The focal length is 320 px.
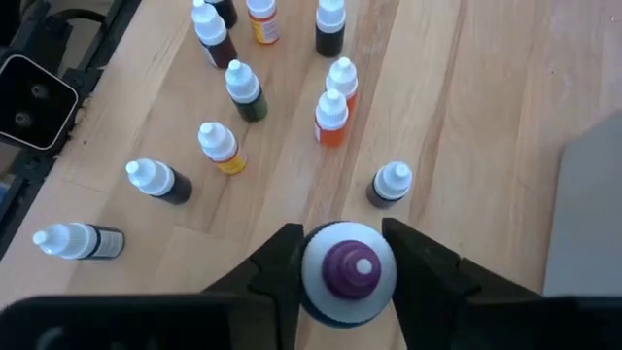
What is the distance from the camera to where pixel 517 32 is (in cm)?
21.7

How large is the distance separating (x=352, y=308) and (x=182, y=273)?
0.428 ft

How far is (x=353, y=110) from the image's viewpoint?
199 millimetres

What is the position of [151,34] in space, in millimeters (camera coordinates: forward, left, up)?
(225, 116, 102)

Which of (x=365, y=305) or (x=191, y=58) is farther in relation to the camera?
(x=191, y=58)

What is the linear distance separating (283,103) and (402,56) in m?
0.088

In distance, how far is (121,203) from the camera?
0.193 meters

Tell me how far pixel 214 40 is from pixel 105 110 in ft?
0.296

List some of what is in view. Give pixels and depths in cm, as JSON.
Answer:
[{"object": "larger purple-tipped bottle", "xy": [351, 270], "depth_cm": 8.1}]

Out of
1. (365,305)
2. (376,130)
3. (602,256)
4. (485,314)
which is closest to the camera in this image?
(485,314)

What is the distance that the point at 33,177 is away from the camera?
0.650 ft

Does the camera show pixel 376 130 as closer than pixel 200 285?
No

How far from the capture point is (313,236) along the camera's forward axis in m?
0.092

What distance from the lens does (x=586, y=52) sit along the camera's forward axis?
0.211 m

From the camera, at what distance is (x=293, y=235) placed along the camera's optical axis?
89mm

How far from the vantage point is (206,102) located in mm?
209

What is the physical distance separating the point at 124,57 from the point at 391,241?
0.225 metres

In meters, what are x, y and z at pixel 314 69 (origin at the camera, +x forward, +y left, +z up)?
(0.213, -0.001, 0.072)
